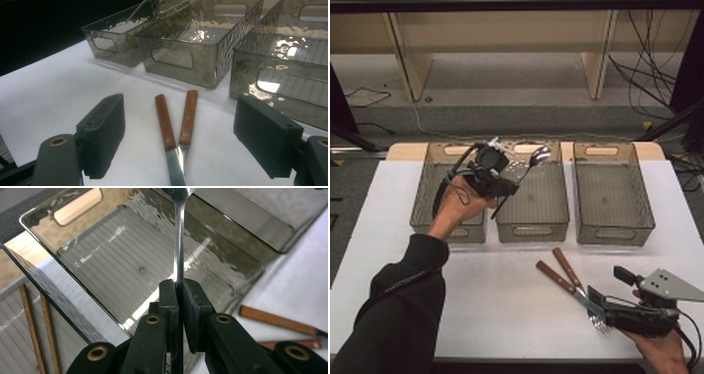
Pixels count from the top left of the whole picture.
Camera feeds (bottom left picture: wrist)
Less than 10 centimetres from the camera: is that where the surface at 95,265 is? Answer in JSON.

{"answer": false}

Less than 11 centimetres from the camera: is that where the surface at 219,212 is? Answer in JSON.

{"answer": false}

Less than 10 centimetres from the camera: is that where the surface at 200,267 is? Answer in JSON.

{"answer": false}

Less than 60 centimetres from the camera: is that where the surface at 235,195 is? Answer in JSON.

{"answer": true}

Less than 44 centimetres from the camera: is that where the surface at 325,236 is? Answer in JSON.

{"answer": true}

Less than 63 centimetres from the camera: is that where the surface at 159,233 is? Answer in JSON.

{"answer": true}

